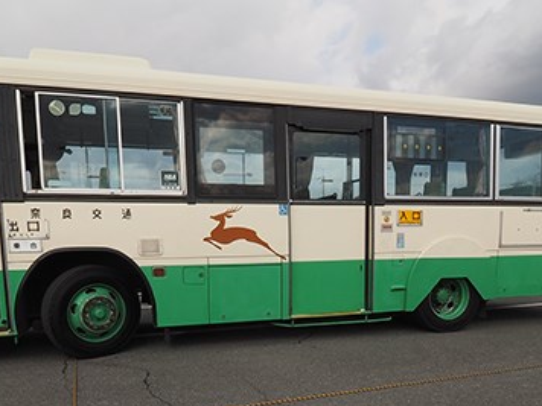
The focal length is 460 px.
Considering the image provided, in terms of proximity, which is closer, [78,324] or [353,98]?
[78,324]

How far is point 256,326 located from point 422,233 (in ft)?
9.64

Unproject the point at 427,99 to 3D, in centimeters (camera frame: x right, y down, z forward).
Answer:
(218, -138, 667)

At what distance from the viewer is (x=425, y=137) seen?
666 cm

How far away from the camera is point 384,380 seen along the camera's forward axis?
176 inches

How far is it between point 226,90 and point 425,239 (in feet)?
11.2

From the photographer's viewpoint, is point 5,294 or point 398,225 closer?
point 5,294

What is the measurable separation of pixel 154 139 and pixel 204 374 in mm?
2791

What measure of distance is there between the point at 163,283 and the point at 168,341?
1114 millimetres

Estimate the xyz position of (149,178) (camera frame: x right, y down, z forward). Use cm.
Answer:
(-143, -25, 561)

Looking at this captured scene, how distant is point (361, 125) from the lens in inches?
252

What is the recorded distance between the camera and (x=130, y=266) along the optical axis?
549 centimetres

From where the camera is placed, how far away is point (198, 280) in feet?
18.5

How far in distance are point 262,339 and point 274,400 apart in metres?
2.32

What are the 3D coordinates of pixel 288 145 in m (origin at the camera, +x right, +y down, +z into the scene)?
(0.23, -0.69, 6.06)

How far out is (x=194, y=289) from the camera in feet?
18.4

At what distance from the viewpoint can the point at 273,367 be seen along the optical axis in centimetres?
500

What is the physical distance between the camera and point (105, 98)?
548 centimetres

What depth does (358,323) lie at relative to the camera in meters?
6.96

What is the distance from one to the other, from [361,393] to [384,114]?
151 inches
